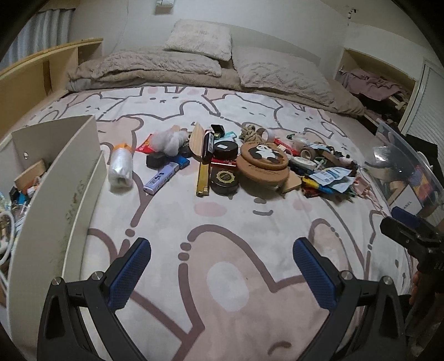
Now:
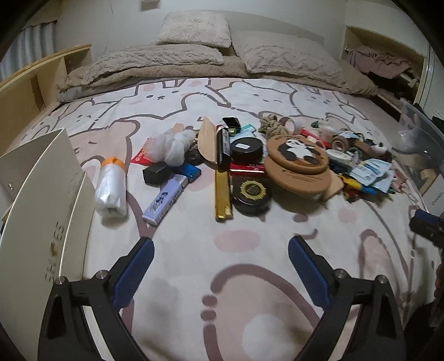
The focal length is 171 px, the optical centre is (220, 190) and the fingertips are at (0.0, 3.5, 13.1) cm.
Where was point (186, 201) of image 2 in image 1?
[177, 180]
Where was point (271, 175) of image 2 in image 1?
[240, 168]
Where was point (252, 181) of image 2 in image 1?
[226, 171]
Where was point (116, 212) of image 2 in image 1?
[124, 182]
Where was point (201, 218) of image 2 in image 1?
[186, 192]
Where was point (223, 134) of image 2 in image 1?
[209, 137]
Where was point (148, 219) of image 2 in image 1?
[148, 188]
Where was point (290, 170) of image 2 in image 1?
[255, 165]
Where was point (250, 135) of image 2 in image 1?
[231, 140]
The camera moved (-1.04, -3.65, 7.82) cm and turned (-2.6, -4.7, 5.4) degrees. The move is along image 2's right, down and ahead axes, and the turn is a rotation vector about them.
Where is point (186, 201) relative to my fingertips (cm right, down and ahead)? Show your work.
Same point in image 1: (177, 180)
Lens distortion: small
Corrected for the turn = (177, 180) rotated by (2.6, 4.7, -5.4) degrees = (190, 176)
Disparity in y = 176 - 201 = -25 px
Pixels from centre = 176 - 190 = -14 px
Depth = (focal length * move down - pixels from centre * move ahead) / disparity = (171 * (-3.65) - (-14) * 7.82) / (-25) = (-624.15 - (-109.48)) / (-25) = -514.67 / (-25) = 20.6 cm
Right of the camera = (x - centre x) * depth / focal length = (186 - 220) * 20.6 / 171 = -4.1 cm
Down from the camera = (y - centre y) * depth / focal length = (201 - 190) * 20.6 / 171 = 1.3 cm
From the fingertips = (right, down, depth) - fingertips = (-4.1, 1.3, 20.6) - (0.0, 3.5, 13.1) = (-4.1, -2.2, 7.5) cm
Between the fingers? no
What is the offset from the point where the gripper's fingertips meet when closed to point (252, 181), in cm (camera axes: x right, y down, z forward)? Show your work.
Same point in image 1: (226, 171)
Lens distortion: small
Corrected for the turn = (226, 171) rotated by (2.6, 4.7, -5.4) degrees = (238, 162)
Disparity in y = 162 - 181 = -19 px
Pixels from centre = 162 - 190 = -28 px
Depth = (focal length * move down - pixels from centre * move ahead) / disparity = (171 * (-3.65) - (-28) * 7.82) / (-19) = (-624.15 - (-218.96)) / (-19) = -405.19 / (-19) = 21.3 cm
Right of the camera = (x - centre x) * depth / focal length = (252 - 220) * 21.3 / 171 = 4.0 cm
Down from the camera = (y - centre y) * depth / focal length = (181 - 190) * 21.3 / 171 = -1.1 cm
From the fingertips = (right, down, depth) - fingertips = (4.0, -1.1, 21.3) - (0.0, 3.5, 13.1) = (4.0, -4.6, 8.2) cm
Between the fingers? no
